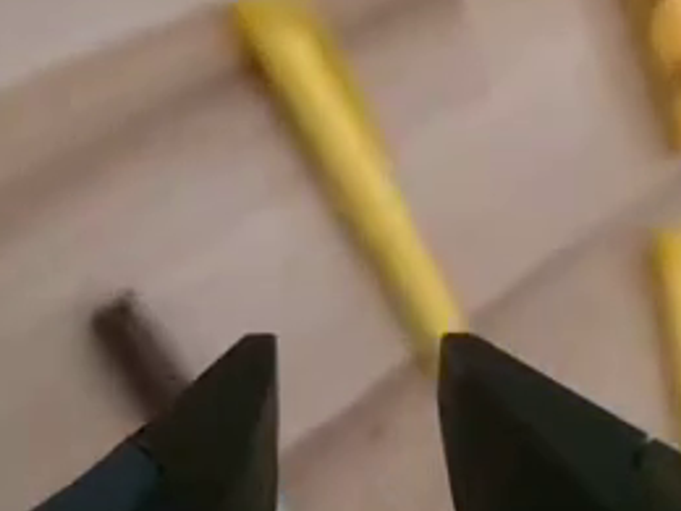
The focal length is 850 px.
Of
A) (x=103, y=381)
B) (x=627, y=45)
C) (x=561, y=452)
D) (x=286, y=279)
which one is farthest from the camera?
(x=627, y=45)

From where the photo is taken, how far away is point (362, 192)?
0.19 meters

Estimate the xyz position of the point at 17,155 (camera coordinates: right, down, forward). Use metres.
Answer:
(-0.062, -0.019, 0.157)

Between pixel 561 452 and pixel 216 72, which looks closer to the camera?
pixel 561 452

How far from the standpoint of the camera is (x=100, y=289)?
0.539 feet

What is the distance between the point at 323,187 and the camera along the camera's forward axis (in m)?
0.19

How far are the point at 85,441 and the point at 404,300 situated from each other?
79 millimetres

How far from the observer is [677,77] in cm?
25.1

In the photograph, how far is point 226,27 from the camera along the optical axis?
182 mm

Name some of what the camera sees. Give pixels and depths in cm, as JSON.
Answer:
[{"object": "dark-tipped marker", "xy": [142, 352], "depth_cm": 16.1}]

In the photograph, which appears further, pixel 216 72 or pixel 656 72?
pixel 656 72

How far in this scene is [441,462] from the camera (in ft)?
0.68

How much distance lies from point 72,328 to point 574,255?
0.14m

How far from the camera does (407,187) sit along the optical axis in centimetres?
20.7

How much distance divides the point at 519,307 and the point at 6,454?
13.1 centimetres

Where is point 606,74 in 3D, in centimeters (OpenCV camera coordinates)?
(7.6, -5.2, 24.8)

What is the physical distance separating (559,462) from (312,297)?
121 mm

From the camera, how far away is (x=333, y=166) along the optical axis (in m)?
0.19
